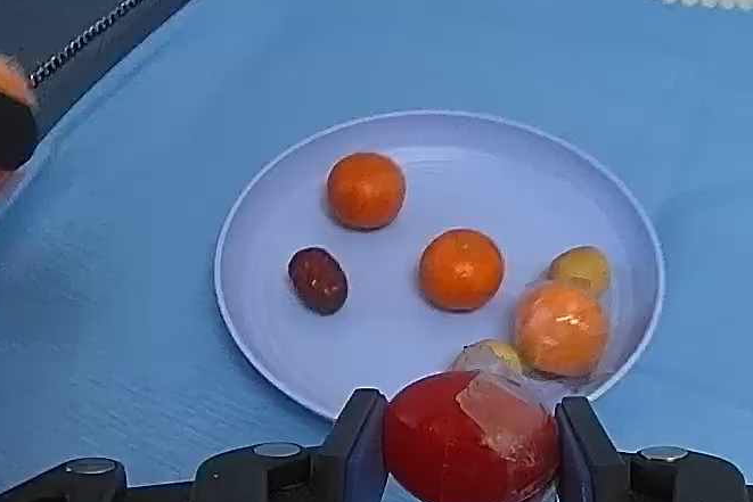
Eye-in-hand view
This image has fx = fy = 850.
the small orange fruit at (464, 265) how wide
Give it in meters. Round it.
0.04 meters

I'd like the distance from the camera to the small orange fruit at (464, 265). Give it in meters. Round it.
0.37 meters

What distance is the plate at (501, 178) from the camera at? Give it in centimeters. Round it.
44 centimeters

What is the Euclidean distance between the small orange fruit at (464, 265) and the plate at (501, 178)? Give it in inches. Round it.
3 inches

